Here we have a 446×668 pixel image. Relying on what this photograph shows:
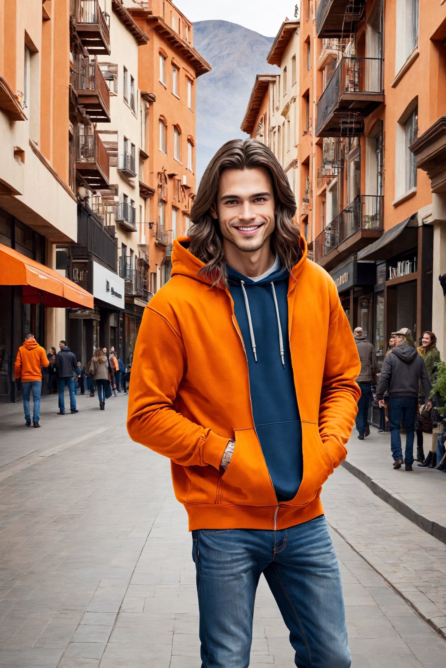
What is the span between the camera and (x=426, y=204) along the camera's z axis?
17625 millimetres

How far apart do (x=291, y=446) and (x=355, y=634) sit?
252cm

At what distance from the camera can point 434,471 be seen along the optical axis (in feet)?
35.0

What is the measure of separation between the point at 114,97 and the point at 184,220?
70.4 ft

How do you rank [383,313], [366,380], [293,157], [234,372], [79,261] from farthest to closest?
1. [293,157]
2. [79,261]
3. [383,313]
4. [366,380]
5. [234,372]

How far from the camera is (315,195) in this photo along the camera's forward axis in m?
36.0

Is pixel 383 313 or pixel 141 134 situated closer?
pixel 383 313

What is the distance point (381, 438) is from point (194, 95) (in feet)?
173

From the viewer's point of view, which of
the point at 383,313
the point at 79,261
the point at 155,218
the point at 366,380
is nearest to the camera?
the point at 366,380

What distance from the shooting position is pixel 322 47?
34.6 m

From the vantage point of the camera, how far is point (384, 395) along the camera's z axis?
11.6 m

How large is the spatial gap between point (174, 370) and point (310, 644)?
0.89m

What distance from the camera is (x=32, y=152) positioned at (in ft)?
65.0

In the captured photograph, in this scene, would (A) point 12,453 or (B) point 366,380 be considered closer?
(A) point 12,453

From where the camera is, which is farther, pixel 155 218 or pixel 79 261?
pixel 155 218

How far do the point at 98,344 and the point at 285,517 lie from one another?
1504 inches

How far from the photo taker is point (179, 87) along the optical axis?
59.1m

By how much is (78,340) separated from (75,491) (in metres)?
24.2

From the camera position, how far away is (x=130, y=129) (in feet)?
147

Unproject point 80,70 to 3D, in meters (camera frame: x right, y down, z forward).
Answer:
(-5.02, -9.33, 29.03)

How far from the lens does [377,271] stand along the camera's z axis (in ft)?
72.2

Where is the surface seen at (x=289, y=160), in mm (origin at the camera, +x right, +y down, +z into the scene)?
(3651, -9548, 45250)

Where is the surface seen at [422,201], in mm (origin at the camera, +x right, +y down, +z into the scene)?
(4345, -2895, 17922)
